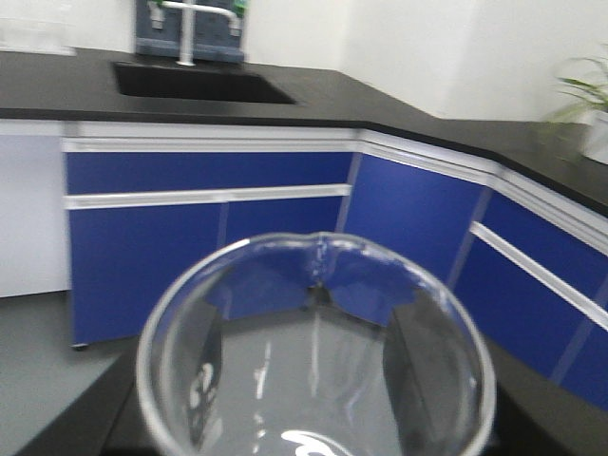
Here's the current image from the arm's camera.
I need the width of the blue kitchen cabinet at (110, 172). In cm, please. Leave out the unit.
9.8
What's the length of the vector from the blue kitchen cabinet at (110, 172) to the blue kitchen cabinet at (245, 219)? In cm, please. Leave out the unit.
39.1
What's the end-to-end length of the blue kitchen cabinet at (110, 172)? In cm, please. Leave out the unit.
75.6
